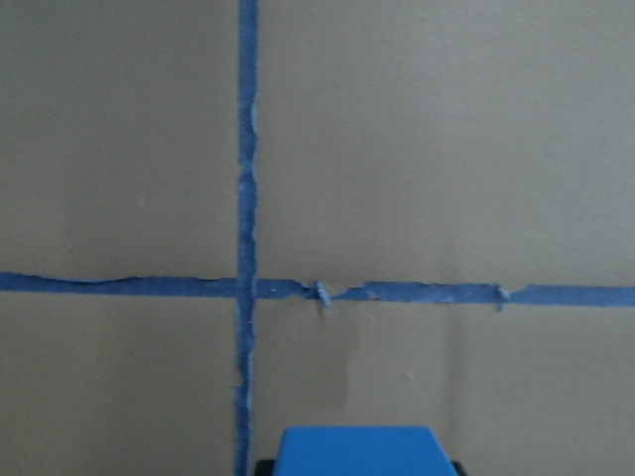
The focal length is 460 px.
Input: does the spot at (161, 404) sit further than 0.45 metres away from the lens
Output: no
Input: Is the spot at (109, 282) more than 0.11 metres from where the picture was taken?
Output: yes
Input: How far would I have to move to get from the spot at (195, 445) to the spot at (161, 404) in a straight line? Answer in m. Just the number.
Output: 0.027
